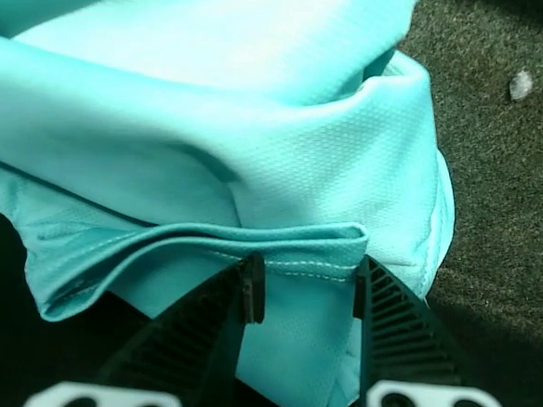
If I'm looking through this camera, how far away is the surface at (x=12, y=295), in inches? 7.2
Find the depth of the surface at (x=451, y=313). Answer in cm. 17.1
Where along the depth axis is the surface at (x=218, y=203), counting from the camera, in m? 0.144
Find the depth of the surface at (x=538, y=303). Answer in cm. 16.8
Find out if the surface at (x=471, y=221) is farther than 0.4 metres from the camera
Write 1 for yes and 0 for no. 0
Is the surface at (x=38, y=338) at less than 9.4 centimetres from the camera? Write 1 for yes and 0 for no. 0
